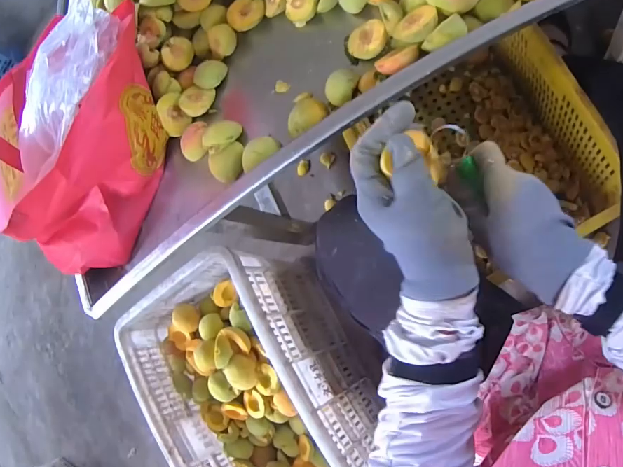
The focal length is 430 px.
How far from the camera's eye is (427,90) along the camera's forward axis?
888 mm

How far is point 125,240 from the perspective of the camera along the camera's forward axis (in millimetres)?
648

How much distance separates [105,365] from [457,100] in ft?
4.448

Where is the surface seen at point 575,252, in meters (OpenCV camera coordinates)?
(0.198, 0.016, 0.283)

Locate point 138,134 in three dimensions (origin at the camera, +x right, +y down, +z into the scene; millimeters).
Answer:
(-233, -120, 520)

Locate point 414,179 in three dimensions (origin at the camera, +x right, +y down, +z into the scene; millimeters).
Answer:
(72, -38, 295)

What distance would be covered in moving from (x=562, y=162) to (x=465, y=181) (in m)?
0.545

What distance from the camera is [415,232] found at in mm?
298

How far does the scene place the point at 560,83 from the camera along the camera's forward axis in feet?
1.807

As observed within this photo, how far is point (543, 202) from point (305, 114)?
31.4 centimetres

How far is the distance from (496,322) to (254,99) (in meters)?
0.448

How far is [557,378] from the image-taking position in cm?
36.1

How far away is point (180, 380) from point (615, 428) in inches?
32.16

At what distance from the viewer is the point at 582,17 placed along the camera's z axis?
72.0cm

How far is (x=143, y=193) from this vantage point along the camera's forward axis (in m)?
0.615

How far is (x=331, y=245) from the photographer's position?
544mm

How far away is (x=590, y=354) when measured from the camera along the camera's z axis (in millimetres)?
347
